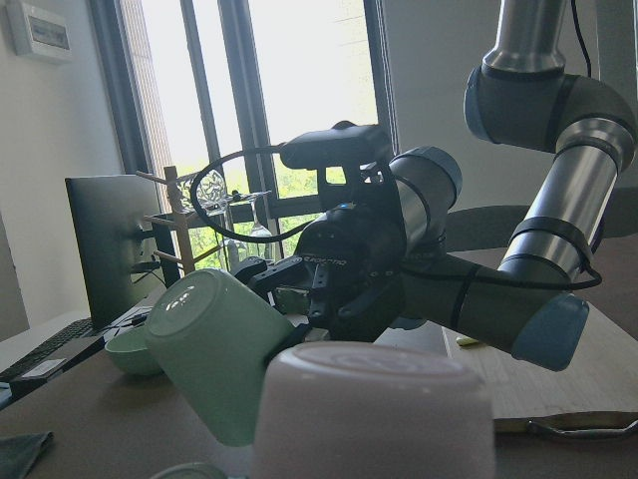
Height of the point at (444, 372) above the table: 23.9 centimetres
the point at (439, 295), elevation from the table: 16.8 centimetres
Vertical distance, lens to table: 29.7 centimetres
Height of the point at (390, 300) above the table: 20.1 centimetres
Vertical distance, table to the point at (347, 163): 29.4 centimetres
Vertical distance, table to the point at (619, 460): 0.0 centimetres
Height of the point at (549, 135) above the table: 28.8 centimetres
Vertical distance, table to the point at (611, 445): 0.0 centimetres
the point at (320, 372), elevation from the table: 24.4 centimetres
